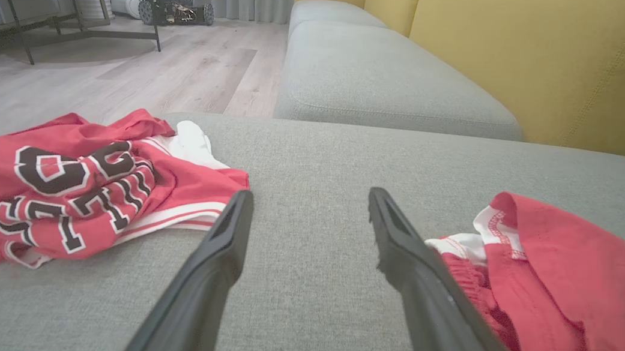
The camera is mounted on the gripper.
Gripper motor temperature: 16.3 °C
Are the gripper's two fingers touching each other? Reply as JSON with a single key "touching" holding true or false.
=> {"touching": false}
The mustard-yellow backrest at (554, 51) is it farther from camera than point (448, 205)?
=> Yes.
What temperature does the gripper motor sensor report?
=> The gripper motor sensor reports 16.3 °C.
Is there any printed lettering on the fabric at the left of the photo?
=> Yes, there is lettering printed on it.
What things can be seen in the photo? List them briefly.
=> red and white garments, grey and yellow sofa, wooden floor, gripper fingers
